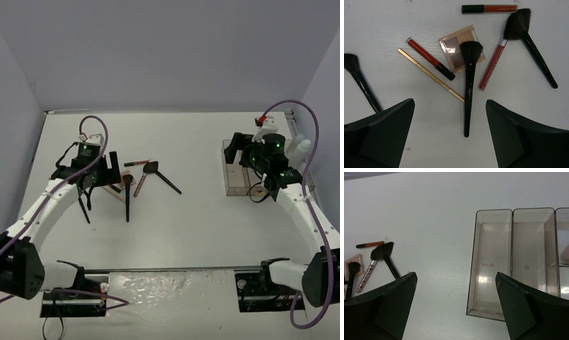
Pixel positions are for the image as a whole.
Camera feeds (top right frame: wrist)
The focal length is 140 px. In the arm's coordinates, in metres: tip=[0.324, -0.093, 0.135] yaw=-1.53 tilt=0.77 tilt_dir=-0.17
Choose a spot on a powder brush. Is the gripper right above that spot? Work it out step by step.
Powder brush: pixel (467, 101)
Spot straight below the gripper: (440, 87)
Error right in the image ≈ 0.050 m
Error up in the image ≈ -0.028 m
Image right, in the arm's axes = (cos(yaw), sin(yaw)) = (cos(-1.53), sin(-1.53)) = (0.041, -0.999)
Image up, in the arm's axes = (-sin(yaw), cos(yaw)) = (0.999, 0.041)
Move = error right × image right + error up × image up = 0.050 × (0.041, -0.999) + (-0.028) × (0.999, 0.041) = (-0.026, -0.051) m
New position = tip + move = (0.324, -0.093) + (-0.026, -0.051) = (0.298, -0.144) m
Distance to move = √((-0.026)² + (-0.051)²) = 0.057 m
Lined up (within 0.02 m)? 0.057 ≥ 0.02, so no
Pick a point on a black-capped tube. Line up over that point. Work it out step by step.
Black-capped tube: pixel (430, 58)
Spot straight below the gripper: (440, 87)
Error right in the image ≈ -0.018 m
Error up in the image ≈ 0.052 m
Image right, in the arm's axes = (cos(yaw), sin(yaw)) = (cos(-1.53), sin(-1.53)) = (0.041, -0.999)
Image up, in the arm's axes = (-sin(yaw), cos(yaw)) = (0.999, 0.041)
Move = error right × image right + error up × image up = -0.018 × (0.041, -0.999) + 0.052 × (0.999, 0.041) = (0.051, 0.020) m
New position = tip + move = (0.324, -0.093) + (0.051, 0.020) = (0.375, -0.073) m
Distance to move = √(0.051² + 0.020²) = 0.055 m
Lined up to begin with (within 0.02 m)? 0.055 ≥ 0.02, so no
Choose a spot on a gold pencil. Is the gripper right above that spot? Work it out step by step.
Gold pencil: pixel (430, 75)
Spot straight below the gripper: (440, 87)
Error right in the image ≈ -0.018 m
Error up in the image ≈ 0.023 m
Image right, in the arm's axes = (cos(yaw), sin(yaw)) = (cos(-1.53), sin(-1.53)) = (0.041, -0.999)
Image up, in the arm's axes = (-sin(yaw), cos(yaw)) = (0.999, 0.041)
Move = error right × image right + error up × image up = -0.018 × (0.041, -0.999) + 0.023 × (0.999, 0.041) = (0.022, 0.019) m
New position = tip + move = (0.324, -0.093) + (0.022, 0.019) = (0.346, -0.074) m
Distance to move = √(0.022² + 0.019²) = 0.029 m
Lined up (within 0.02 m)? 0.029 ≥ 0.02, so no
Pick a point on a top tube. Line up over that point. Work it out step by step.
Top tube: pixel (490, 8)
Spot straight below the gripper: (440, 87)
Error right in the image ≈ 0.087 m
Error up in the image ≈ 0.142 m
Image right, in the arm's axes = (cos(yaw), sin(yaw)) = (cos(-1.53), sin(-1.53)) = (0.041, -0.999)
Image up, in the arm's axes = (-sin(yaw), cos(yaw)) = (0.999, 0.041)
Move = error right × image right + error up × image up = 0.087 × (0.041, -0.999) + 0.142 × (0.999, 0.041) = (0.145, -0.081) m
New position = tip + move = (0.324, -0.093) + (0.145, -0.081) = (0.469, -0.174) m
Distance to move = √(0.145² + (-0.081)²) = 0.166 m
Lined up to begin with (within 0.02 m)? 0.166 ≥ 0.02, so no
